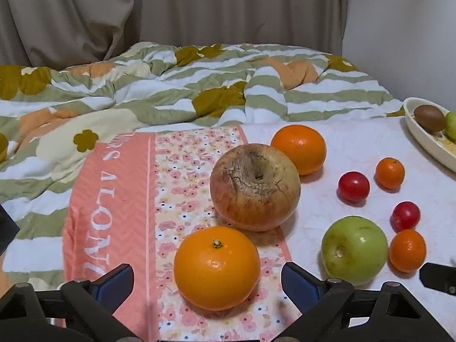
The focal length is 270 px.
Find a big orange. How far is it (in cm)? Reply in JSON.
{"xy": [217, 267], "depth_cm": 15.9}
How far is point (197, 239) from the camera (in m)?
0.17
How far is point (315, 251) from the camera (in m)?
0.21
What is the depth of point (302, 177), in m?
0.27
